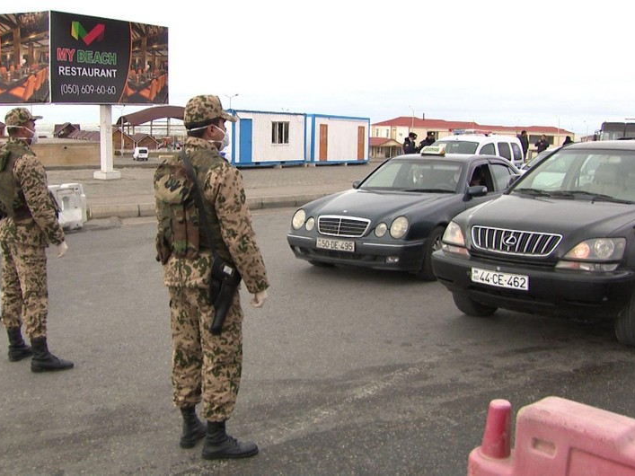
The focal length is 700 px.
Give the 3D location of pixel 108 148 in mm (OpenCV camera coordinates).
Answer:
(-6170, -2635, 20644)

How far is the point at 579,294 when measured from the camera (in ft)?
16.7

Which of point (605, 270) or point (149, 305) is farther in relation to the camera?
point (149, 305)

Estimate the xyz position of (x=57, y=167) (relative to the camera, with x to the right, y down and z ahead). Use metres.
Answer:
(-9.40, -2.54, 25.26)

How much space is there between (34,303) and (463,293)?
3287 mm

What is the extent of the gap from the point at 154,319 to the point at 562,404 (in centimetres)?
449

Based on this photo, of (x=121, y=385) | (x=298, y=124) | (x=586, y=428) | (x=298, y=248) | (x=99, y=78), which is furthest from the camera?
(x=298, y=124)

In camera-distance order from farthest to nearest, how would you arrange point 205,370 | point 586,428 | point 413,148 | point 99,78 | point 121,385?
point 413,148 > point 99,78 > point 121,385 > point 205,370 > point 586,428

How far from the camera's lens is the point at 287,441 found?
12.6ft

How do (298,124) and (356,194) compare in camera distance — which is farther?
(298,124)

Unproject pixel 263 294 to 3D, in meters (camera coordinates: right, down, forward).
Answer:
(-0.28, 0.29, 3.64)

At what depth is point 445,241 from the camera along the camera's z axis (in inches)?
239

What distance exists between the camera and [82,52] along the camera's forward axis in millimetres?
19862

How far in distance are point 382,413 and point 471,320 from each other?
7.83ft

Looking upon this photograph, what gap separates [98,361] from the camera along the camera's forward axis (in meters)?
5.18

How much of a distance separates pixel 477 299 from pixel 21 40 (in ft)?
58.5

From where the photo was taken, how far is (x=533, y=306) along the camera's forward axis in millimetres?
5347

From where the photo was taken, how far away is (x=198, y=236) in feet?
11.5

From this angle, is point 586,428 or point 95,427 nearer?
point 586,428

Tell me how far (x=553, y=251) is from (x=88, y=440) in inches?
137

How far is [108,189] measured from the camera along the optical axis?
17.7 m

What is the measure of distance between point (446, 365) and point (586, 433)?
9.35 feet

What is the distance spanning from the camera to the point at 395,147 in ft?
207
